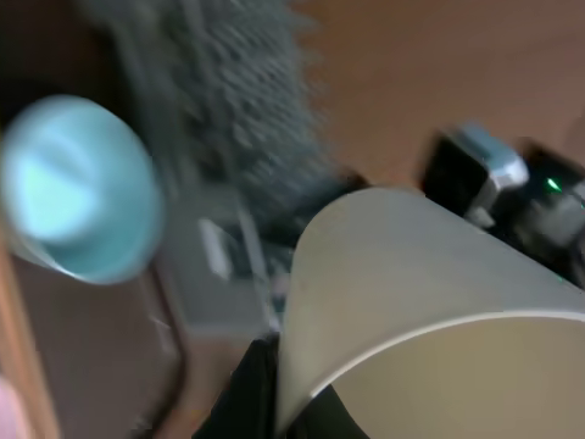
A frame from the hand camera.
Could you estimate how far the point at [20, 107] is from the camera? 0.261 m
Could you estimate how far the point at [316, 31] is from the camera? 0.782 m
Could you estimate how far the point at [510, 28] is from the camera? 0.738 m
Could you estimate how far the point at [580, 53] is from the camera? 0.730 m
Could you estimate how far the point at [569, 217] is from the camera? 0.260 m
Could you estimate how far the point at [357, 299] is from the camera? 0.079 m
